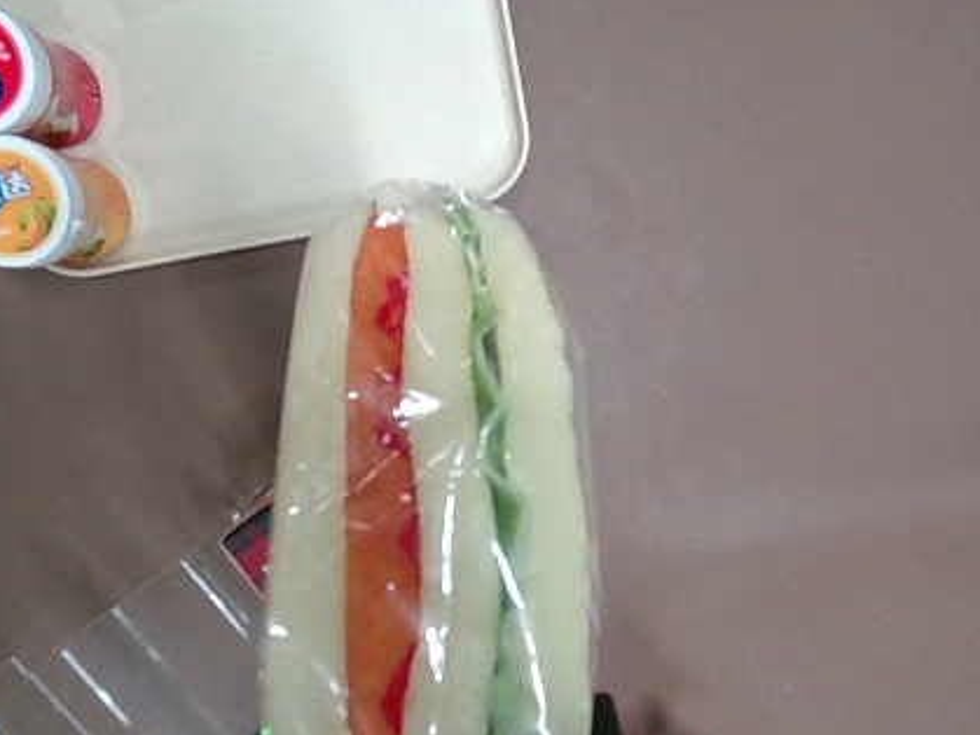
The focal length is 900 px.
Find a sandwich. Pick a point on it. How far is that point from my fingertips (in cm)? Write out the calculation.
Where the fingertips would meet: pixel (451, 732), depth ~ 15.5 cm
Sandwich: pixel (429, 588), depth ~ 13.7 cm
Forward = object depth - fingertip depth = 13.7 - 15.5 = -1.8 cm
Right of the fingertips ~ -0.2 cm
Down from the fingertips ~ -2.8 cm
Straight-line distance = sqrt(forward**2 + right**2 + down**2) = sqrt((-1.8)**2 + (-0.2)**2 + (-2.8)**2) = 3.3 cm
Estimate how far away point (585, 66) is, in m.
0.466
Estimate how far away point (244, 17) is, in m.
0.448
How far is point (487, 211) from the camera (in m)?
0.182
